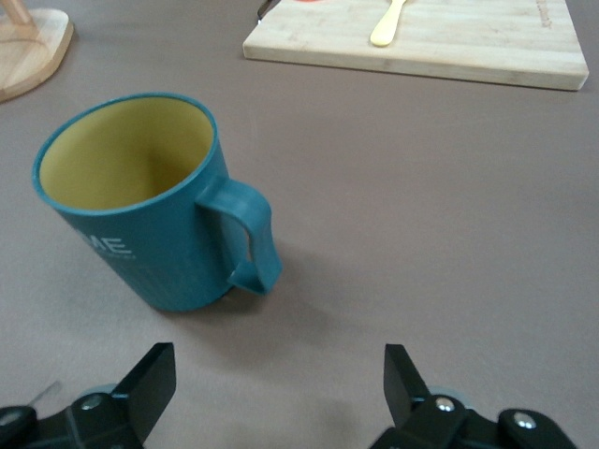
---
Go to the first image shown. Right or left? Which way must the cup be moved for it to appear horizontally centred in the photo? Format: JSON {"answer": "right"}
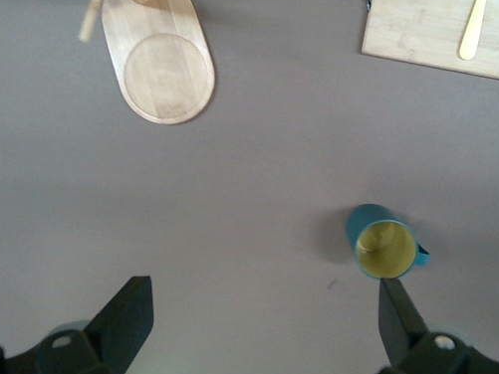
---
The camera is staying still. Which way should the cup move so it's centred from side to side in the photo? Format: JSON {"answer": "left"}
